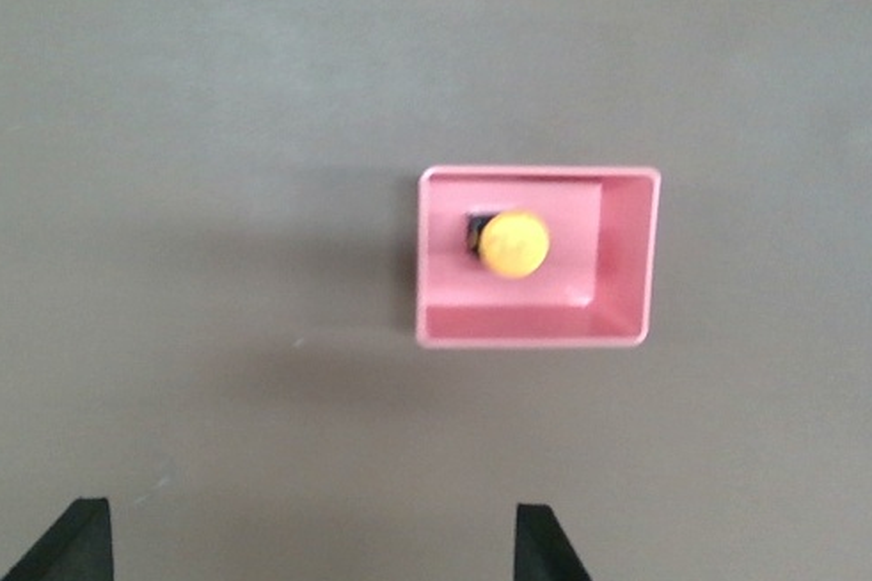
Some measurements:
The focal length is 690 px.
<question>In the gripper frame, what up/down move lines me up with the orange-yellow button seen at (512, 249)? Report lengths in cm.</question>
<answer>For the arm to point straight at the orange-yellow button seen at (512, 249), its up/down shift in the end effector's frame is 4.5 cm up.</answer>
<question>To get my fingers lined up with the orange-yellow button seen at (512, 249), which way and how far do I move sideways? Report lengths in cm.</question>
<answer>Measured left/right from the fingertips, the orange-yellow button seen at (512, 249) sits 9.8 cm to the right.</answer>
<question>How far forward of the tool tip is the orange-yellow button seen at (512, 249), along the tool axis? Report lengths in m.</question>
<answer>Along where the gripper points, the separation between its tips and the orange-yellow button seen at (512, 249) is 0.239 m.</answer>
